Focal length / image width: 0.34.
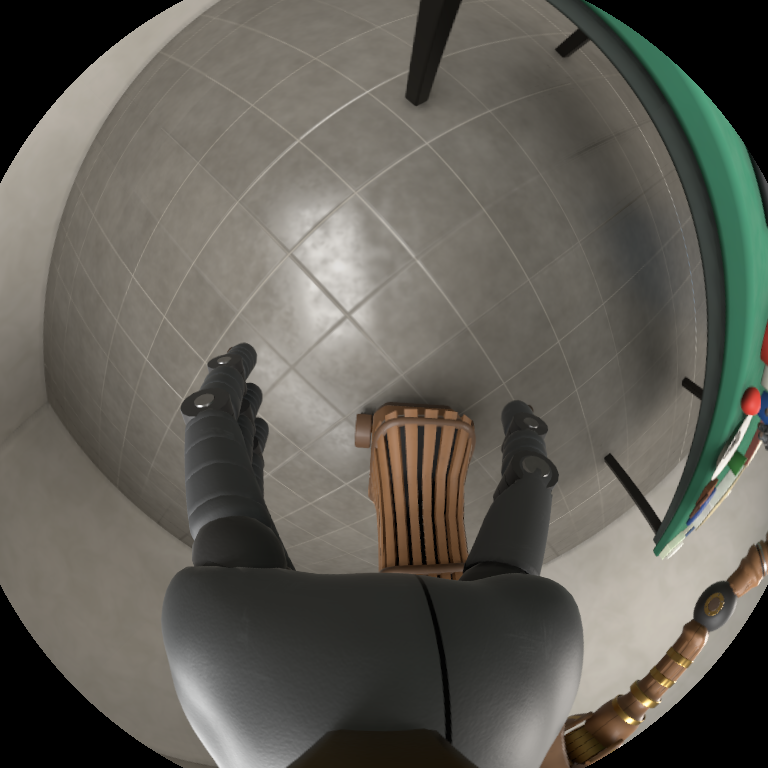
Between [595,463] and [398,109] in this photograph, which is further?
[595,463]

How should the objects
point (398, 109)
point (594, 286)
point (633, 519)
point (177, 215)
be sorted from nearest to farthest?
point (398, 109), point (177, 215), point (594, 286), point (633, 519)

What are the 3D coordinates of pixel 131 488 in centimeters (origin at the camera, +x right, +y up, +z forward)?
(-243.3, -100.7, 152.4)

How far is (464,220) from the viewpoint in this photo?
714mm

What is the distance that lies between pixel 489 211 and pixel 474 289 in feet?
0.94

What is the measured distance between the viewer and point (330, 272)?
80.2 cm

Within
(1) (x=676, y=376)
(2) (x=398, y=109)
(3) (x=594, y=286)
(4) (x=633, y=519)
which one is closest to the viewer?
(2) (x=398, y=109)

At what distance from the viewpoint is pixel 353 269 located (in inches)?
31.44

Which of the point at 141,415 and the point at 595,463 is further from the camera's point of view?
the point at 595,463

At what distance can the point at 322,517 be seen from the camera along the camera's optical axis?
4.668 feet

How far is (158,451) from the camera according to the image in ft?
4.03

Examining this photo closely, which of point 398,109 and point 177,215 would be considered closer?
point 398,109

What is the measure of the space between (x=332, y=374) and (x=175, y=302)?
2.510 ft

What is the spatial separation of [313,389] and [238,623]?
1.02 m

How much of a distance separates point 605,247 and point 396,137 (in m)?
0.92

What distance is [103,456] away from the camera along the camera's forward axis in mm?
1353

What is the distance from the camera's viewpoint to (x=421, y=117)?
21.02 inches

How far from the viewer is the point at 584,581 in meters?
1.56

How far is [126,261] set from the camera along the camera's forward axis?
695 mm

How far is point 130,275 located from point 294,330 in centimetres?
93.1

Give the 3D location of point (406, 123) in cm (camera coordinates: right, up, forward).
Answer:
(7.4, 85.3, 54.9)

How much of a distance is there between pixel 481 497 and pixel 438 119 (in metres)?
1.77

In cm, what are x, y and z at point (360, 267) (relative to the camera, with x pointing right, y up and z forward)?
(-7.7, 38.1, 79.6)
